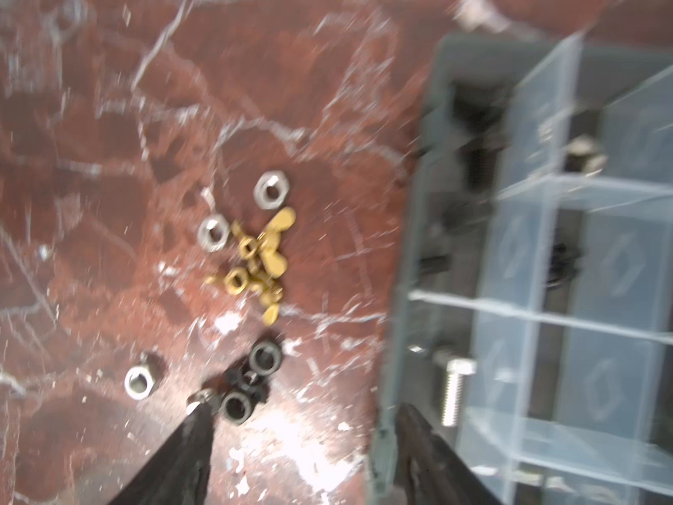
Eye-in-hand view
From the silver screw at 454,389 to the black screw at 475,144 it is 161 millimeters.
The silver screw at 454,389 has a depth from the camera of 209 millimeters.
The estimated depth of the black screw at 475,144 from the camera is 216 millimeters.
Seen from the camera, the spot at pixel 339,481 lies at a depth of 224 millimeters.
